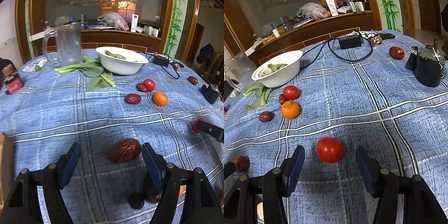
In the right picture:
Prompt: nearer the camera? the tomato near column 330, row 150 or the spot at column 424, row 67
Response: the tomato near column 330, row 150

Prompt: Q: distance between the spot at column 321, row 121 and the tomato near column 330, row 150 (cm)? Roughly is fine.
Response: about 7 cm

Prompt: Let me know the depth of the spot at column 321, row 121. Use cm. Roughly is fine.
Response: about 17 cm

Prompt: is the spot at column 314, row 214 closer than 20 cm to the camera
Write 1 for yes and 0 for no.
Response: 1

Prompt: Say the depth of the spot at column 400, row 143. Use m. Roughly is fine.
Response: about 0.12 m

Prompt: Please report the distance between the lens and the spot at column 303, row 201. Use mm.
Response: about 105 mm

